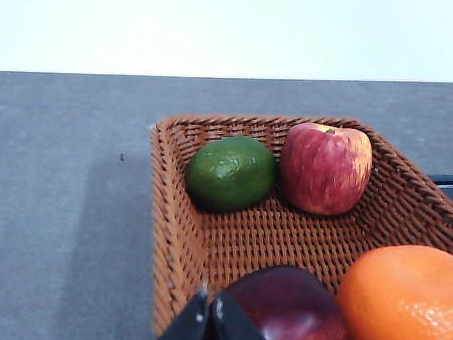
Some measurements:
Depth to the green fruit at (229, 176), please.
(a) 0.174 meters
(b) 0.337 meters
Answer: b
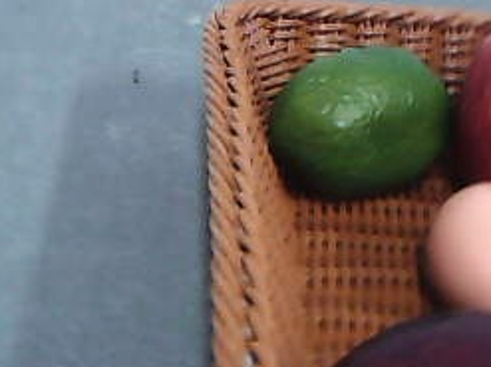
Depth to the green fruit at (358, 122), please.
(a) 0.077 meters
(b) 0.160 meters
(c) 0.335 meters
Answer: c
